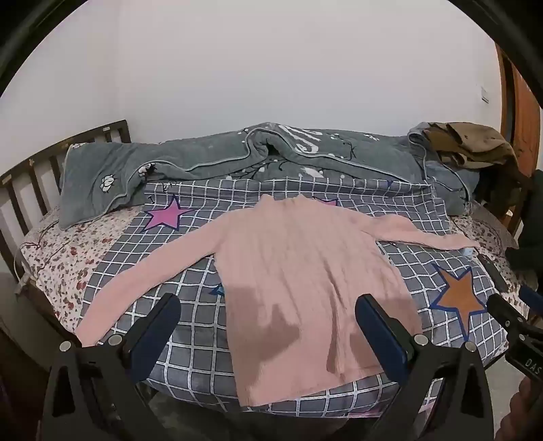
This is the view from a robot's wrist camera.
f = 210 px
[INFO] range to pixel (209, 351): 10.9 in.
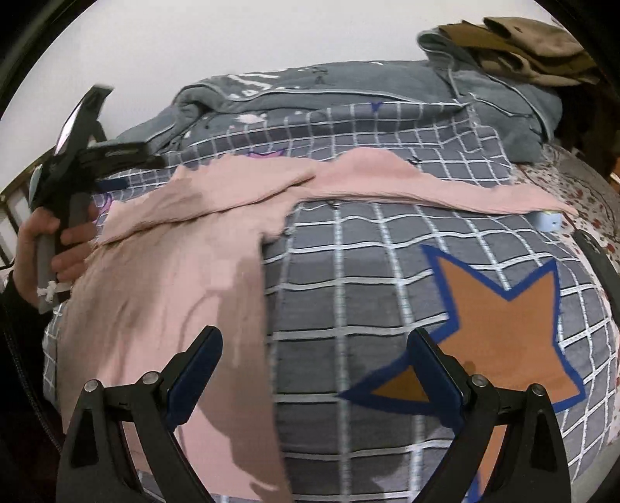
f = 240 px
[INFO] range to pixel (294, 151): 16.3 in.
